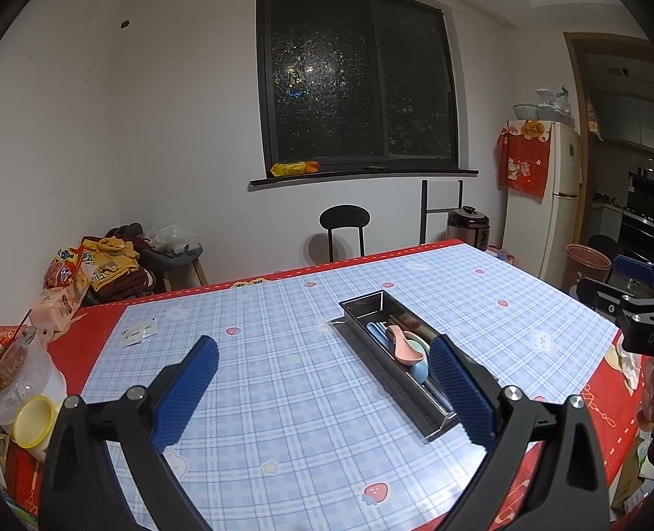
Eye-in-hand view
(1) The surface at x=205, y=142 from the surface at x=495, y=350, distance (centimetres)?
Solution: Approximately 138.4cm.
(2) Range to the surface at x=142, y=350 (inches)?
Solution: Approximately 15.9in.
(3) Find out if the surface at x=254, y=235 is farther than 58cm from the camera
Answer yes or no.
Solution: Yes.
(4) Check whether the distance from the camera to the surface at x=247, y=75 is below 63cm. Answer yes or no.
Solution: No.
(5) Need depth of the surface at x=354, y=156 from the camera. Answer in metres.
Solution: Approximately 1.497m.
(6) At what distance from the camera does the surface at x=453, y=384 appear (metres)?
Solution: Approximately 0.082m.
